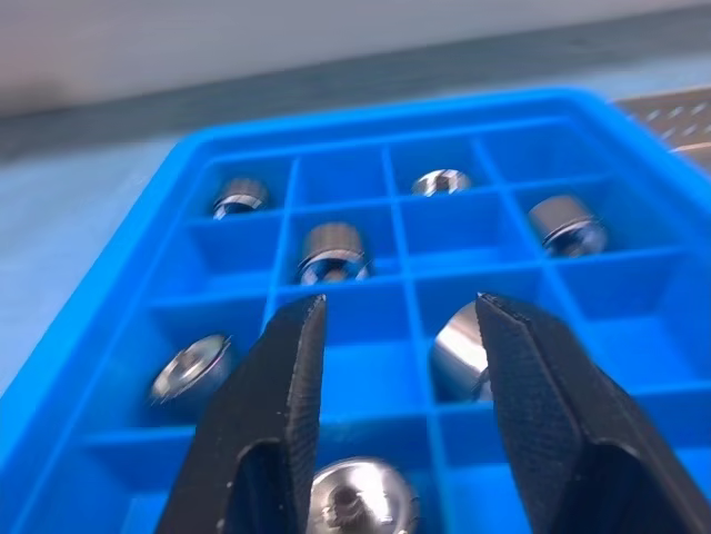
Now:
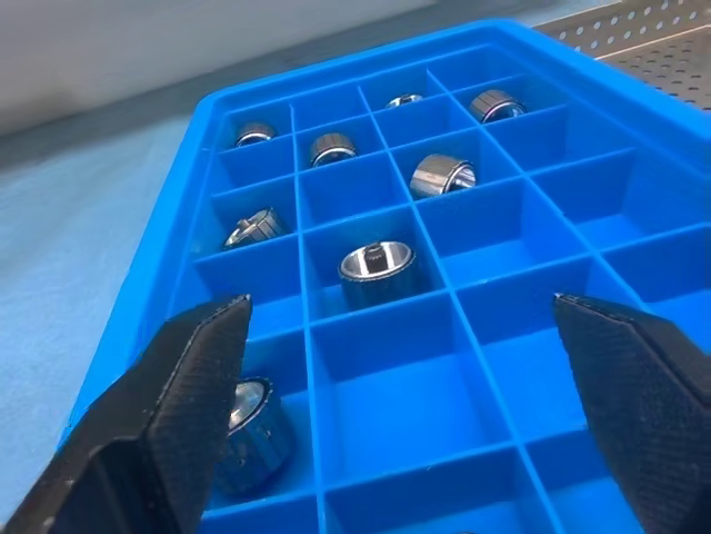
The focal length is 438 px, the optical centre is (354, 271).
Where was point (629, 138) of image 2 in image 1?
out of view
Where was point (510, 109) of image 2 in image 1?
[587, 231]
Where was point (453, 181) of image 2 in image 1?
hidden
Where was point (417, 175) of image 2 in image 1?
[448, 334]
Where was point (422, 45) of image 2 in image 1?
[475, 110]
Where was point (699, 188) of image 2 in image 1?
out of view
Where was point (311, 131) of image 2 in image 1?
[311, 214]
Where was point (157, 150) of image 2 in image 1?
[137, 175]
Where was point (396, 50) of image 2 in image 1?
[439, 112]
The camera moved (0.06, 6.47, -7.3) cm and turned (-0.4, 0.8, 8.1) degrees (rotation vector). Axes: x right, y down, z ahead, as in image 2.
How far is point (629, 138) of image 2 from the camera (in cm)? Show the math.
Same point in image 1: out of view, so can't triangulate
Estimated depth: about 18.8 cm
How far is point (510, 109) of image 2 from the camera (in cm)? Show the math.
Same point in image 1: (587, 231)
Lens distortion: small
Without the rotation = (587, 231) rotated by (0.4, -0.8, -8.1) degrees = (571, 196)
Disparity in y = 196 - 109 = 87 px
Pixels from centre = 196 - 271 = -75 px
Depth = (focal length * move down - pixels from centre * move ahead) / disparity = (438 * 6.47 - (-75) * (-7.3)) / 87 = (2833.86 - 547.5) / 87 = 2286.36 / 87 = 26.3 cm
